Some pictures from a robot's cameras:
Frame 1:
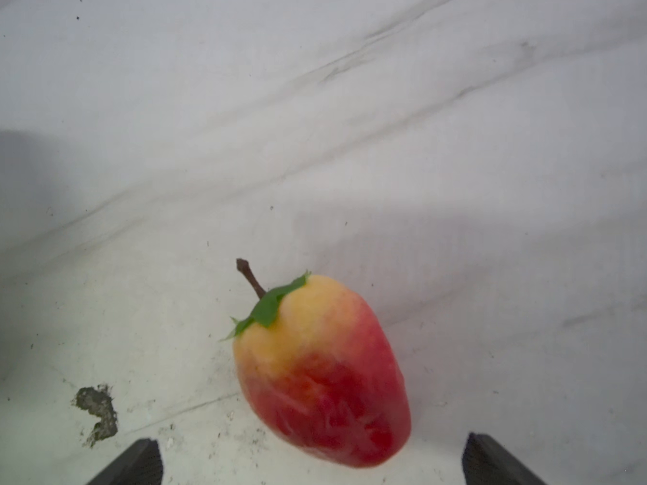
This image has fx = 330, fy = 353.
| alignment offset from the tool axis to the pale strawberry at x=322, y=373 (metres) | right 0.006, up 0.010 |
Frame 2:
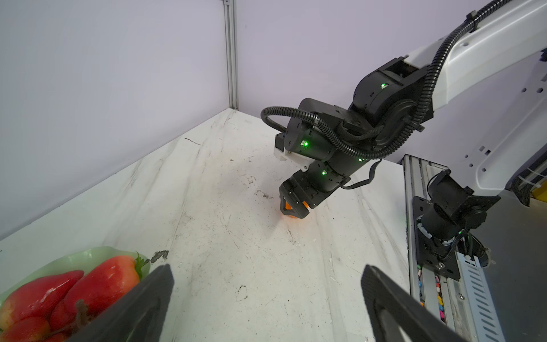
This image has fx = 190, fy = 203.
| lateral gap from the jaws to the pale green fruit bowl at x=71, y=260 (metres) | left 0.297 |
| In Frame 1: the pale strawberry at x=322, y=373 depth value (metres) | 0.108 |
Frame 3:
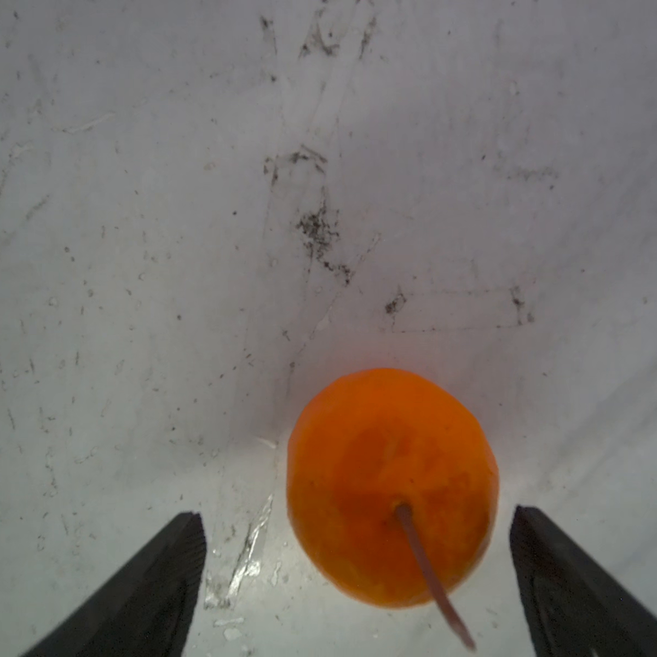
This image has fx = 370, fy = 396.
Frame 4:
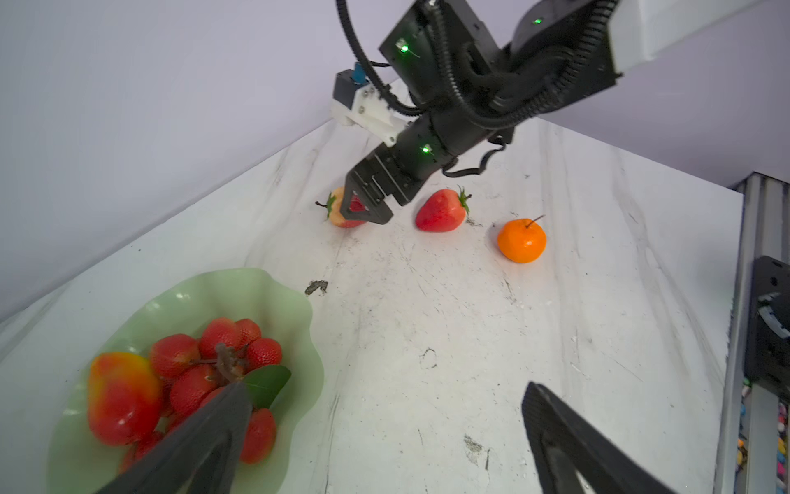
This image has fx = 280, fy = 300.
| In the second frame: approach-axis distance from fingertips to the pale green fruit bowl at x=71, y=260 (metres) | 0.143 |
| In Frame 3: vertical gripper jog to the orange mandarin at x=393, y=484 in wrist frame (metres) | up 0.012 |
